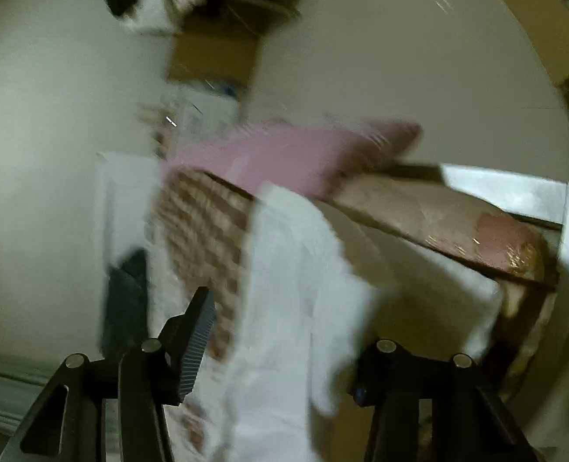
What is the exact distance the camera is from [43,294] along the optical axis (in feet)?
5.05

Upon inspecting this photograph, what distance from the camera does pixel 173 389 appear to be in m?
0.06

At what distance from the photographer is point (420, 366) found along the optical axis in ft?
0.21

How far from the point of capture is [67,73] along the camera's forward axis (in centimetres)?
123.9

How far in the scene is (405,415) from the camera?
0.05 meters

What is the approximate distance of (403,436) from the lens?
4.2 centimetres

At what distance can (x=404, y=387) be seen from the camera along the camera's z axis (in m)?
0.06

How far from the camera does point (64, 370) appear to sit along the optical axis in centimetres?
5.5

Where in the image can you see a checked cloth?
(200, 225)
